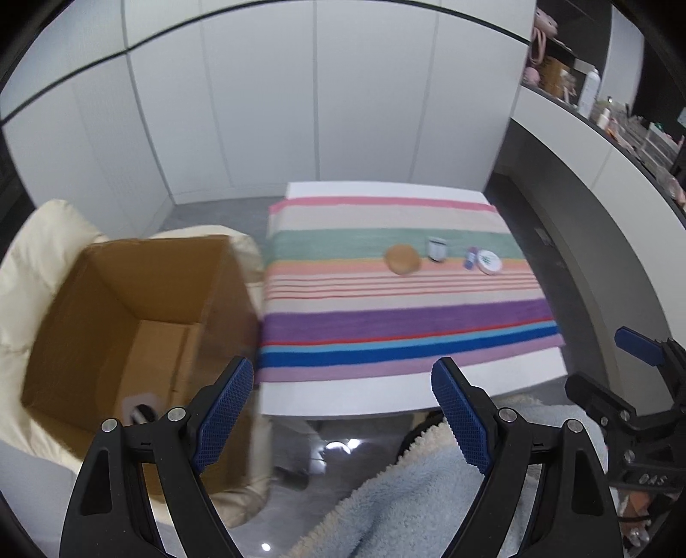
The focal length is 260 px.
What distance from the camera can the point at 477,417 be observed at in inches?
2.77

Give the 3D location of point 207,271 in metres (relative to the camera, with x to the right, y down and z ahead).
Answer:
(-0.175, -0.025, 0.315)

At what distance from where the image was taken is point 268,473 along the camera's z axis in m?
0.326

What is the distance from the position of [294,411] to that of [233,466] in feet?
0.385

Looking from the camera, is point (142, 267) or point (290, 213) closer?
point (142, 267)

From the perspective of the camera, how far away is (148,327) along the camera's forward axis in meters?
0.422

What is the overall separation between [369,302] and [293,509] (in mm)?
647

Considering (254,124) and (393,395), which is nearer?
(393,395)

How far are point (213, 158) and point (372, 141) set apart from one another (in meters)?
0.794

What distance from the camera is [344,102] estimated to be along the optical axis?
0.907m

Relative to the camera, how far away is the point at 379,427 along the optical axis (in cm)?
71.4

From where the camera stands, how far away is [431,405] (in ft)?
1.103

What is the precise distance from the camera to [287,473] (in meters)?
0.514

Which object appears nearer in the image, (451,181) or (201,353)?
(201,353)

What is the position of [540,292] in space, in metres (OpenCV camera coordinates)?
(0.434, 0.003, 0.454)

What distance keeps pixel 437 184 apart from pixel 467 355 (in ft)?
3.698

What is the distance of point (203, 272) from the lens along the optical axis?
0.317 m

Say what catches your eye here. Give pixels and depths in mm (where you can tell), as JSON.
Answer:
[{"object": "striped cloth", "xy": [399, 318], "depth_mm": 416}, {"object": "cream padded chair", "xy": [38, 240]}, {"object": "open cardboard box", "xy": [128, 326], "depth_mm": 394}, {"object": "flat white round tin", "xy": [489, 261], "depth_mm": 474}, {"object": "light blue fleece garment", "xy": [412, 507]}, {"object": "small jar", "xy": [436, 248], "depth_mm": 487}]
